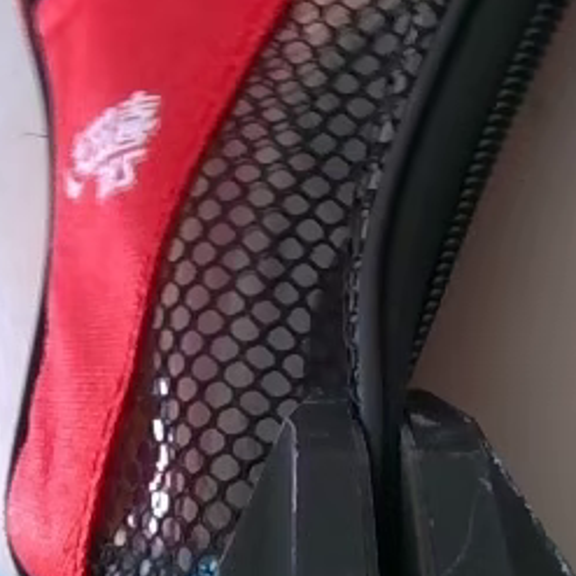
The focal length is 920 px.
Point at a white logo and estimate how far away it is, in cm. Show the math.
Position in the image: (110, 148)
Endpoints: (94, 185), (134, 93)
Span in the image = √((134 − 94)² + (185 − 93)²) = 100 px
True span ≈ 1.6 cm
Distance from the camera = focal length × true span / span in the image = 920 × 1.6 / 100 = 14.7 cm
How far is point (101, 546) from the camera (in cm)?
13.4
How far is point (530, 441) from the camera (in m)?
0.126
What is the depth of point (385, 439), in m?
0.109
